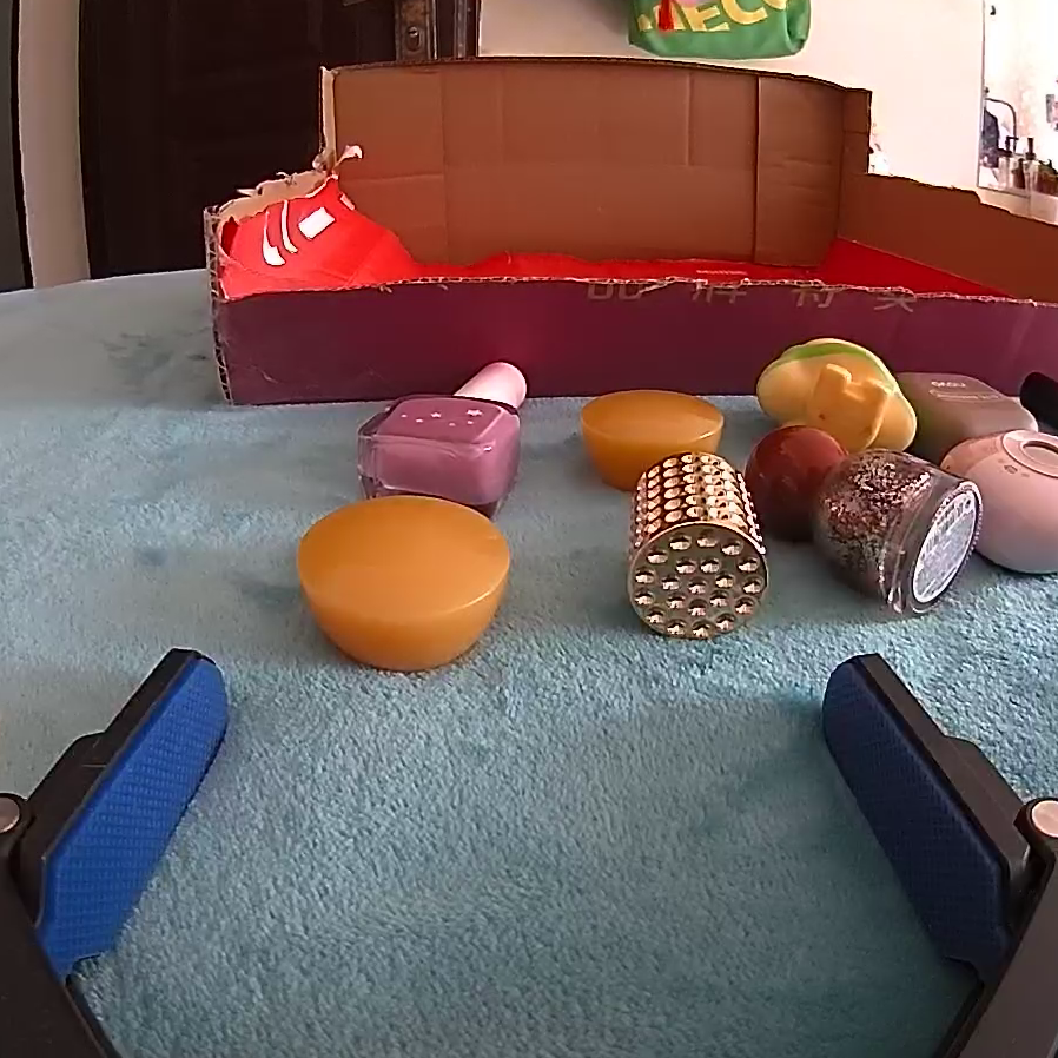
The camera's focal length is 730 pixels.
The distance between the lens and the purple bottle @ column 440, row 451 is sixteen centimetres.
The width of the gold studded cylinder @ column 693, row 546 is two centimetres.
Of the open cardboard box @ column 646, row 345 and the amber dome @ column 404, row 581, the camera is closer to the amber dome.
